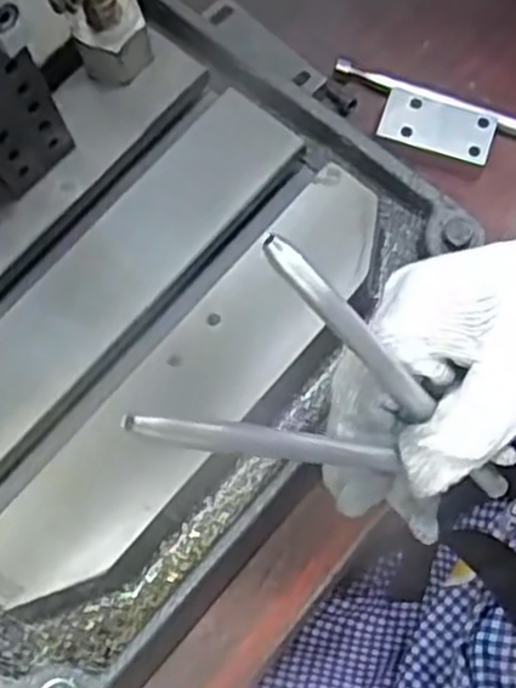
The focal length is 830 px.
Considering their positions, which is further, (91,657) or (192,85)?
(192,85)

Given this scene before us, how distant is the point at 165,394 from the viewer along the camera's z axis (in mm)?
353

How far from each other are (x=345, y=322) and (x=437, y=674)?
0.863ft

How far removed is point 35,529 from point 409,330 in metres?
0.170

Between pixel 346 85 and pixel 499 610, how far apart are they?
28.8 cm

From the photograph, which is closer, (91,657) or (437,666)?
(91,657)

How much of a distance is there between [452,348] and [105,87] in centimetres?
22.1

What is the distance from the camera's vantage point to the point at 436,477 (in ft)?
0.879

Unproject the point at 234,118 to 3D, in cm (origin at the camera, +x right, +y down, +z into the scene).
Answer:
(-1.0, -10.2, 39.1)

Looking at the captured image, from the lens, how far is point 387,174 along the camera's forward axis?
0.399 metres

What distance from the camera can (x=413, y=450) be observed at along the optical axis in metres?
0.268

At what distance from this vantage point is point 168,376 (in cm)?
35.4

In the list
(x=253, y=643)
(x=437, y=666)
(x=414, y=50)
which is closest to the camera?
(x=253, y=643)

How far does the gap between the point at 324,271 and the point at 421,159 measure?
122 millimetres

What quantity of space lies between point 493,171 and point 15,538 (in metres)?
0.297

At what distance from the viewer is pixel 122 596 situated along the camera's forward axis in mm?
352

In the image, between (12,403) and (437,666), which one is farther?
(437,666)

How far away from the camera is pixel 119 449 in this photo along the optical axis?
34.4 cm

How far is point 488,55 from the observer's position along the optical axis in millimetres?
471

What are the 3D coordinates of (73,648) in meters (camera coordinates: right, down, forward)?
(-0.077, 0.128, 0.347)

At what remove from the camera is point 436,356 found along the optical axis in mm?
272

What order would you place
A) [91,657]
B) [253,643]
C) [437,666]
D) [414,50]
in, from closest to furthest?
1. [91,657]
2. [253,643]
3. [437,666]
4. [414,50]

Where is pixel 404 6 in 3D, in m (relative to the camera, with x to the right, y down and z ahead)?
(0.080, -0.182, 0.466)
